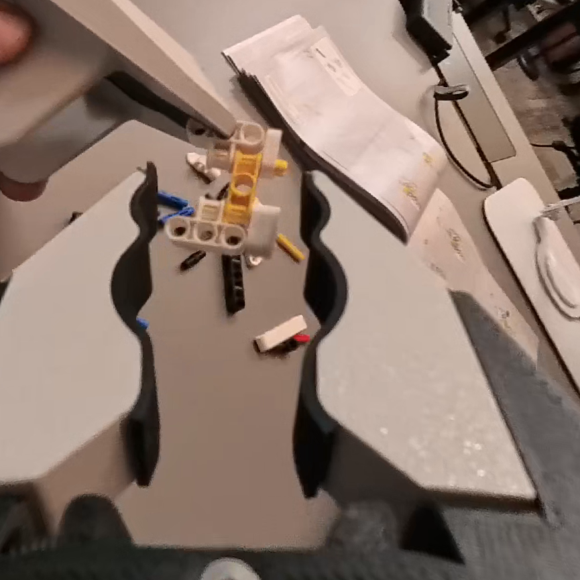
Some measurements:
Depth reading at the point at x=519, y=453? Round it. Don't use digits. Answer: three inches
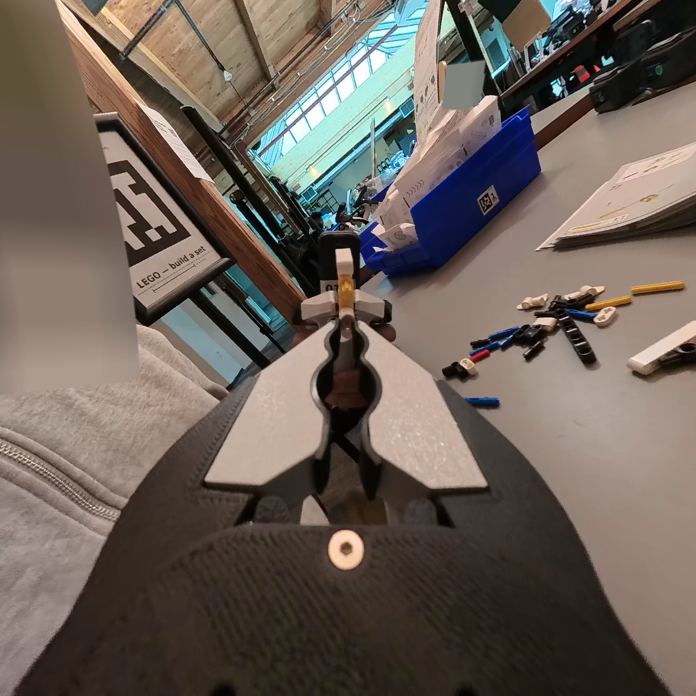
Depth reading at the table at x=562, y=450? Round it. Don't use digits. Answer: six inches
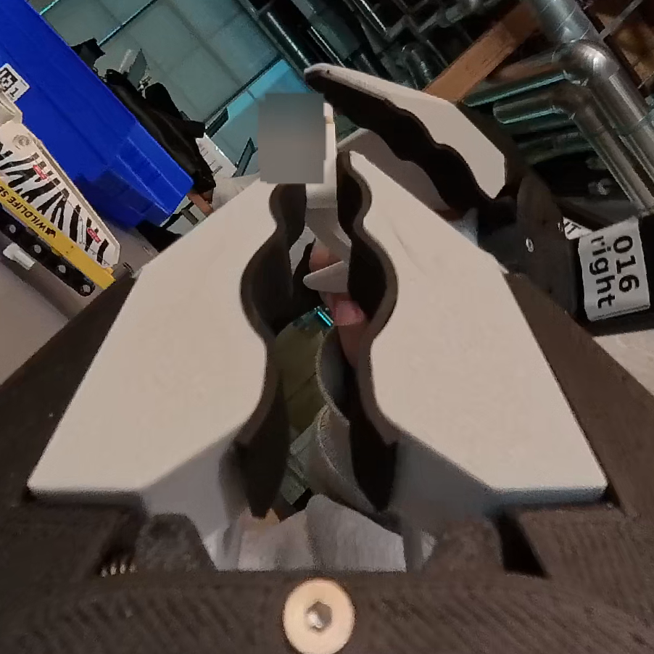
Depth reading at the blue bin at x=85, y=97? Round it. Don't use digits. Answer: twenty-two inches
